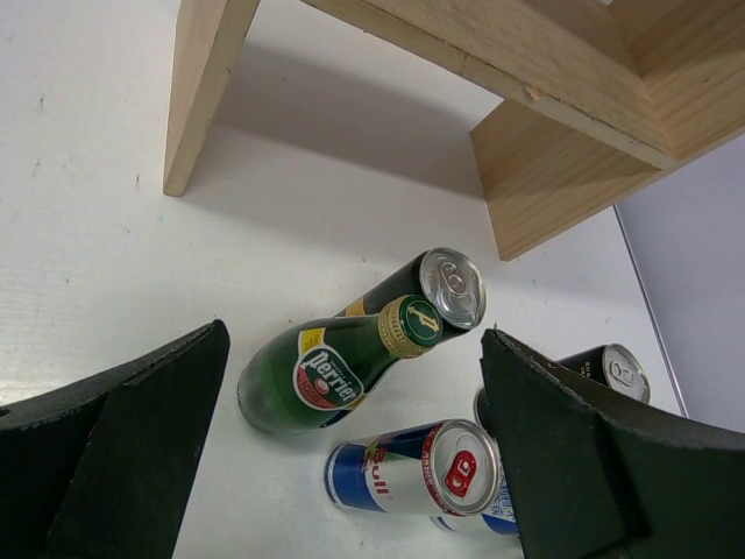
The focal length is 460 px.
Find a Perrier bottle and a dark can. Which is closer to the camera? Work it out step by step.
Perrier bottle: pixel (314, 373), depth ~ 24.8 cm
Dark can: pixel (611, 366), depth ~ 34.4 cm
Comparison: 24.8 < 34.4
Answer: Perrier bottle
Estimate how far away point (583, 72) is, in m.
0.36
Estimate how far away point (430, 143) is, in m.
0.58
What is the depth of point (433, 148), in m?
0.58
